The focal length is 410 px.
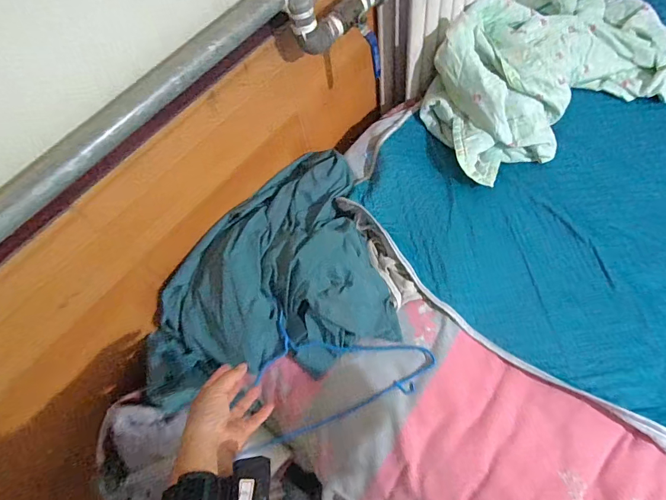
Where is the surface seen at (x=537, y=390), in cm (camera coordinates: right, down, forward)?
(33.1, 22.7, 65.7)

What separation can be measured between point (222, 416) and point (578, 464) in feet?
1.80

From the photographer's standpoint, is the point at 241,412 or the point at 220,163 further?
the point at 220,163

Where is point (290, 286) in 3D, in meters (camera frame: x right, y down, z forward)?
(-0.073, 0.062, 0.690)

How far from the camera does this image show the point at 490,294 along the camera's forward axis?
2.400 feet

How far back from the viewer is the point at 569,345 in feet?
2.25

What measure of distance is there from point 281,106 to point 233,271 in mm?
319

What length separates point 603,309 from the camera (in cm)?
72.0

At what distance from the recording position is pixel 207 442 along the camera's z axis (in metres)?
0.43

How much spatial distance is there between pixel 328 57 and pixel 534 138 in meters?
0.45

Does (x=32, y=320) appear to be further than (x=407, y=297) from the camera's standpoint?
No

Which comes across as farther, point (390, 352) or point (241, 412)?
point (390, 352)

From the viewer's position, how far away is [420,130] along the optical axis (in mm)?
917

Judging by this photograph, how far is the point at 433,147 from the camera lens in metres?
0.91

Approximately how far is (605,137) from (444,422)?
72.8 cm

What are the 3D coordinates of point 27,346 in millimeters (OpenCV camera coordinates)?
(-452, 143, 601)

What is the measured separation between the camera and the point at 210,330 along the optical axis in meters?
0.71

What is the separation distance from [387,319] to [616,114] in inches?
29.10

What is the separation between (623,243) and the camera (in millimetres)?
784

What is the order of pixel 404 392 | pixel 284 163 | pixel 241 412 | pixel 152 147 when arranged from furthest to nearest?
pixel 284 163
pixel 404 392
pixel 152 147
pixel 241 412

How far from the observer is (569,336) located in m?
0.69

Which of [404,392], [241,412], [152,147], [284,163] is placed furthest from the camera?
[284,163]

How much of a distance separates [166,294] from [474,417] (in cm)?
56.5
